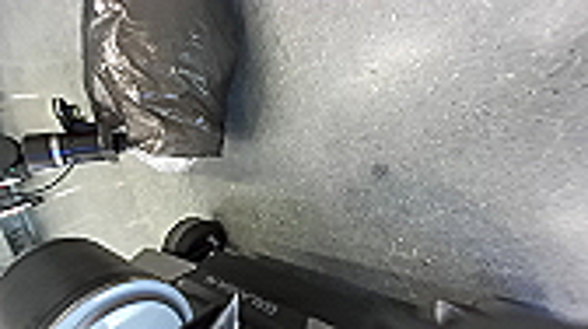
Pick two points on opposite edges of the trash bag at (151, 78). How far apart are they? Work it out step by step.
Physical size ≈ 20.1 cm
Edges: (85, 78), (225, 78)
Size in the image = 225 − 85 = 140 px
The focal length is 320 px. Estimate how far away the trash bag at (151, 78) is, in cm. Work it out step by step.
Depth = focal length × physical size ÷ size in the image = 320 × 20.1 ÷ 140 = 45.9 cm
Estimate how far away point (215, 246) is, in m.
0.689
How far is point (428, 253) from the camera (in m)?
0.419
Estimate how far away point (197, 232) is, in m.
0.667
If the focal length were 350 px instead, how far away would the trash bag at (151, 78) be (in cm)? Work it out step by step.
Depth = focal length × physical size ÷ size in the image = 350 × 20.1 ÷ 140 = 50.3 cm
